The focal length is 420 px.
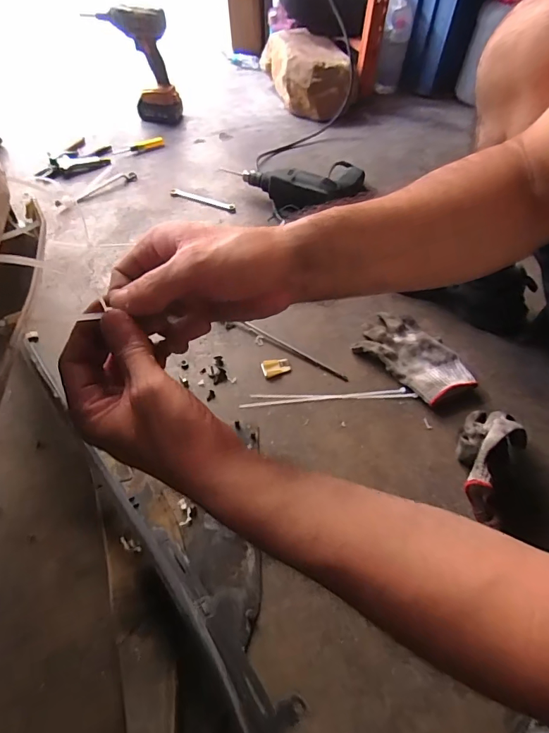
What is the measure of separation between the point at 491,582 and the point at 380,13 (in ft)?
4.504

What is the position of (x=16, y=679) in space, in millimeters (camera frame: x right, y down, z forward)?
(-256, 310, 419)

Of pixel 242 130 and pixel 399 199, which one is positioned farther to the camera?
pixel 242 130

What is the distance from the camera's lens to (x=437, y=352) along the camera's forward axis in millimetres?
648

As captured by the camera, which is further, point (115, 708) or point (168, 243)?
point (115, 708)

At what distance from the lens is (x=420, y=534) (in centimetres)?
25.2

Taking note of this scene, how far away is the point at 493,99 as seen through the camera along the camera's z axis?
14.96 inches

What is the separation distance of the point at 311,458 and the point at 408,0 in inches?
54.52

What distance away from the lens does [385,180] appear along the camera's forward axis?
3.358 feet

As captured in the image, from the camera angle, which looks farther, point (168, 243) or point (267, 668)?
point (267, 668)

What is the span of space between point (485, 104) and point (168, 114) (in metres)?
1.008

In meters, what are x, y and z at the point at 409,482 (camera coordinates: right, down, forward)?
(0.174, 0.150, 0.543)

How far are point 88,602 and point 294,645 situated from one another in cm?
22.9

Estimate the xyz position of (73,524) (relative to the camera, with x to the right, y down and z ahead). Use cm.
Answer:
(-24.3, 19.1, 51.2)

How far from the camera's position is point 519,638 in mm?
216

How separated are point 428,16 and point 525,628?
154.9cm

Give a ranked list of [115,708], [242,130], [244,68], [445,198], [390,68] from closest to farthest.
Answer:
1. [445,198]
2. [115,708]
3. [242,130]
4. [390,68]
5. [244,68]

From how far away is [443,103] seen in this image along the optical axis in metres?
1.288

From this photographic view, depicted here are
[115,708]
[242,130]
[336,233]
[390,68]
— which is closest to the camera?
[336,233]

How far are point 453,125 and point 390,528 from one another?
4.333 ft

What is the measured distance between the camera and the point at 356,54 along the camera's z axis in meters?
1.200

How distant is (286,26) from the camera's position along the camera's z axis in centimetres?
132.0

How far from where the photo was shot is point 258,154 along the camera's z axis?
3.467 ft
